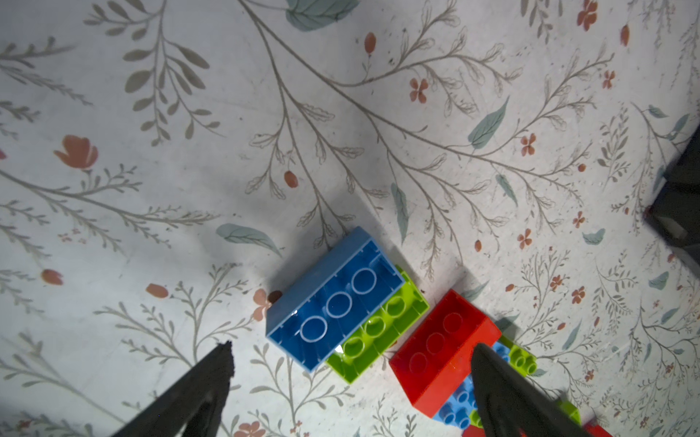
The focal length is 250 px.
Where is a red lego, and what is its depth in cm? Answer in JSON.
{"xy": [431, 363], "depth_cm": 14.4}
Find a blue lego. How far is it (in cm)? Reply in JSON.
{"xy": [351, 283], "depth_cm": 11.7}
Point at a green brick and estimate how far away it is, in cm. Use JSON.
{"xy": [399, 313], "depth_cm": 14.2}
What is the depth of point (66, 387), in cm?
11.0
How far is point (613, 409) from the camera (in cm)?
28.3
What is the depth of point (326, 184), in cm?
12.5
